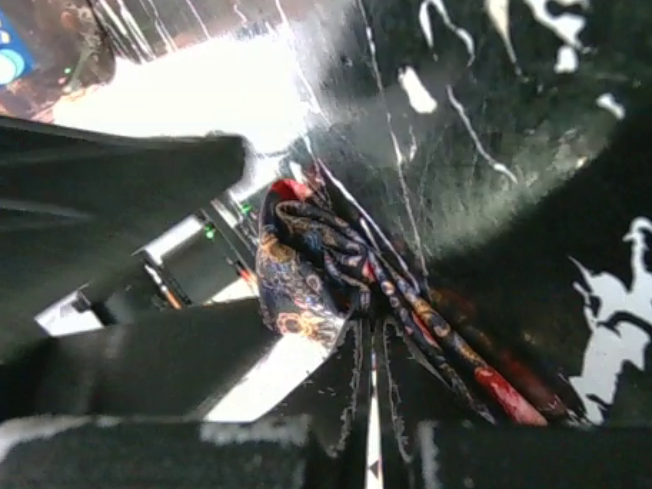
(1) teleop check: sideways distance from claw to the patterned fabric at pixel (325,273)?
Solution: Left: 0.5 inches
